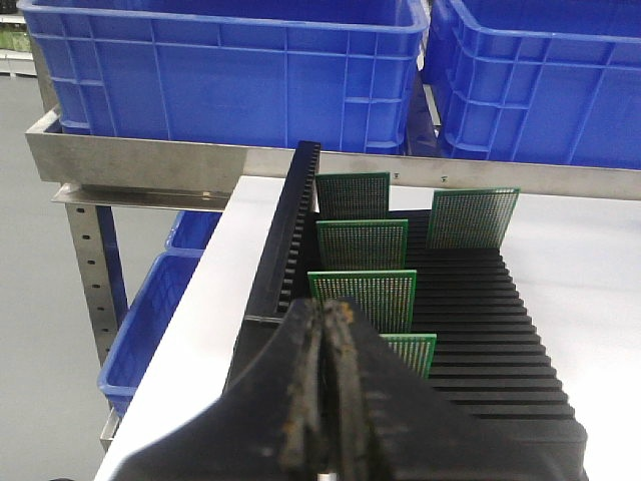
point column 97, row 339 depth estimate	91.8 centimeters
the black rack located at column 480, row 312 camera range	33.8 centimeters
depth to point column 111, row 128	58.5 centimeters
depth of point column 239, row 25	50.0 centimeters
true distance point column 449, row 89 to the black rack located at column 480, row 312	33.6 centimeters
